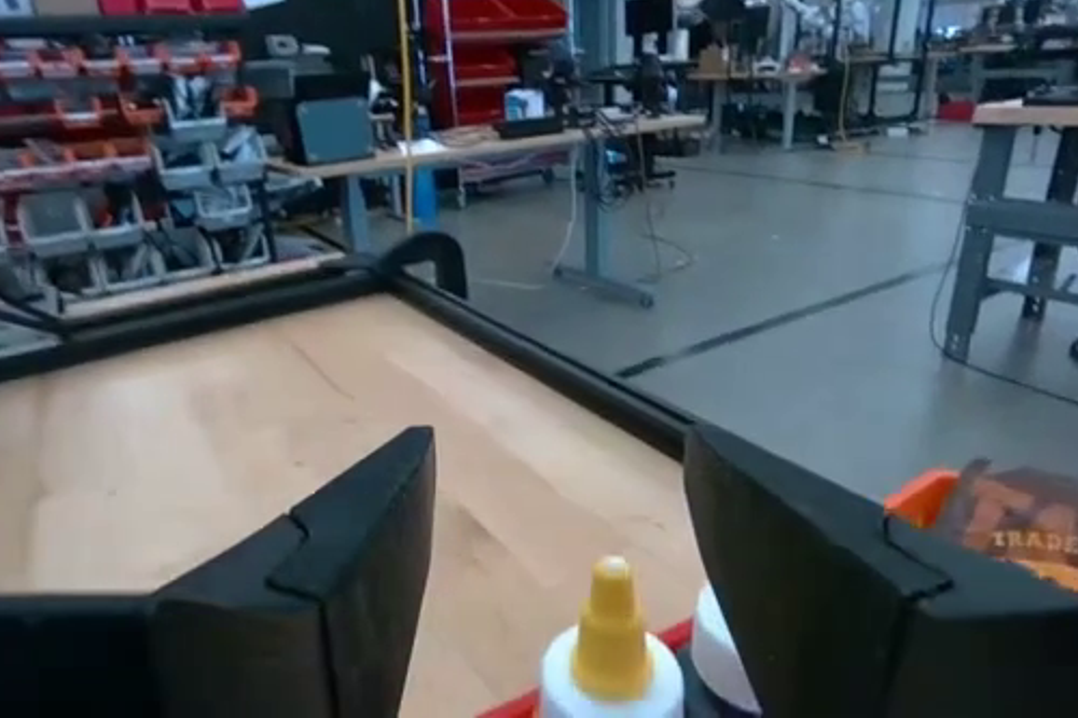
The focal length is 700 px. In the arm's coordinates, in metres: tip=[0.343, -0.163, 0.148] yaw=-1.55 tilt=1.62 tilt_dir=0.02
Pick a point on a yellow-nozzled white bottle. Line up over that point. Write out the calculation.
Yellow-nozzled white bottle: at (611, 654)
Where the gripper would land: (568, 692)
Error right in the picture ≈ 0.008 m
Error up in the picture ≈ 0.002 m
Picture right, in the arm's axes = (cos(yaw), sin(yaw)) = (cos(-1.55), sin(-1.55)) = (0.021, -1.000)
Picture up, in the arm's axes = (-sin(yaw), cos(yaw)) = (1.000, 0.021)
Move = error right × picture right + error up × picture up = 0.008 × (0.021, -1.000) + 0.002 × (1.000, 0.021) = (0.002, -0.008) m
Goal = tip + move = (0.343, -0.163) + (0.002, -0.008) = (0.345, -0.171) m
Distance to move = √(0.002² + (-0.008)²) = 0.008 m
Already lined up (within 0.02 m)? 0.008 < 0.02, so yes
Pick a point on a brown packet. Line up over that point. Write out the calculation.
Brown packet: at (1070, 525)
Where the gripper would land: (568, 692)
Error right in the picture ≈ 0.167 m
Error up in the picture ≈ 0.092 m
Picture right, in the arm's axes = (cos(yaw), sin(yaw)) = (cos(-1.55), sin(-1.55)) = (0.021, -1.000)
Picture up, in the arm's axes = (-sin(yaw), cos(yaw)) = (1.000, 0.021)
Move = error right × picture right + error up × picture up = 0.167 × (0.021, -1.000) + 0.092 × (1.000, 0.021) = (0.096, -0.165) m
Goal = tip + move = (0.343, -0.163) + (0.096, -0.165) = (0.439, -0.328) m
Distance to move = √(0.096² + (-0.165)²) = 0.191 m
Already lined up (within 0.02 m)? 0.191 ≥ 0.02, so no
